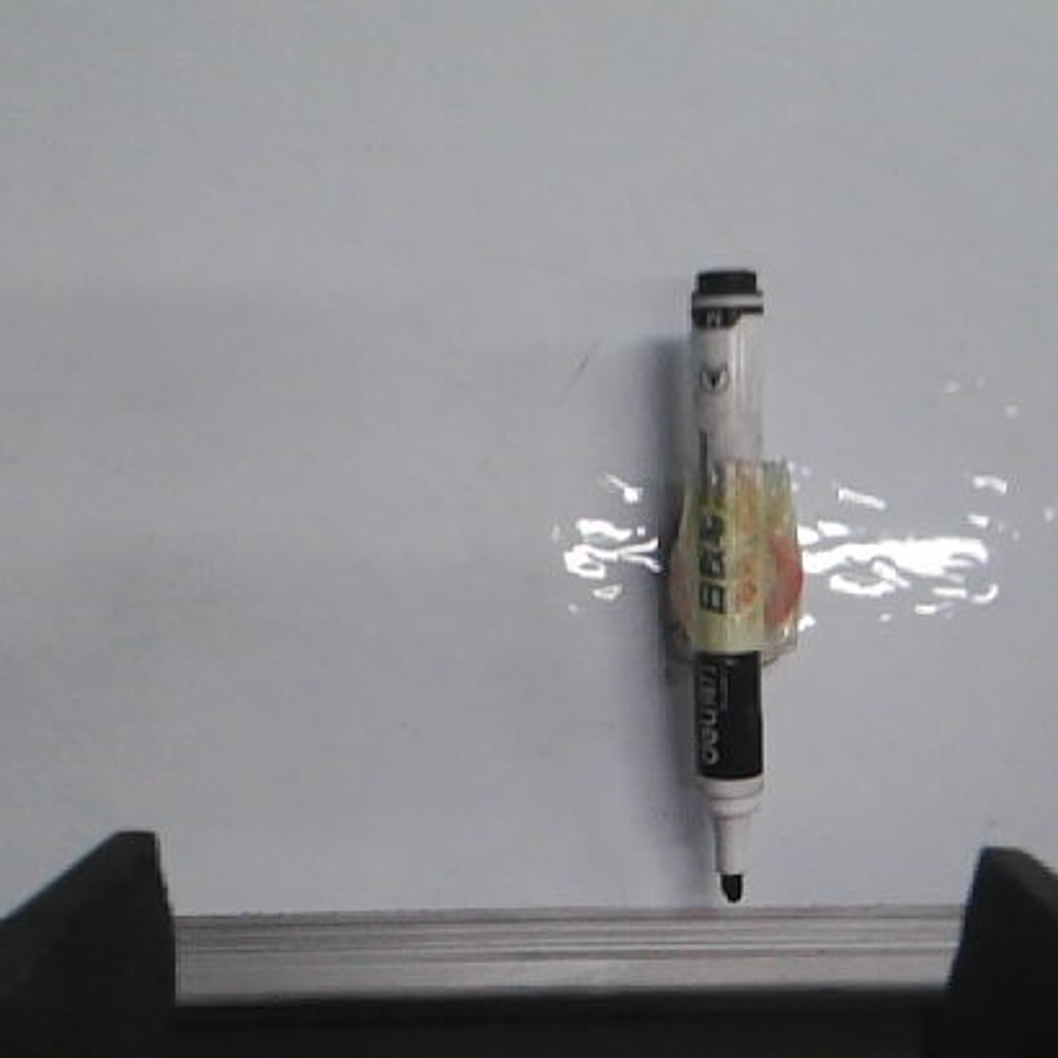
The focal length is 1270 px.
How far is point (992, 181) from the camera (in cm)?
28.7
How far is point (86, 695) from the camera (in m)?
0.284
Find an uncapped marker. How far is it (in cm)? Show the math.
Position in the image: (723, 620)
Opposite edges: (722, 271), (734, 901)
Apparent size = √((734 - 722)² + (901 - 271)²) = 630 px
Physical size ≈ 13.5 cm
Distance from the camera = focal length × physical size / apparent size = 1270 × 13.5 / 630 = 27.2 cm
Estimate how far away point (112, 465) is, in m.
0.281
